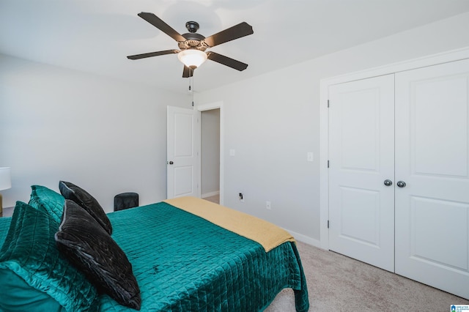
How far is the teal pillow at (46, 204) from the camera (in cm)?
152.8
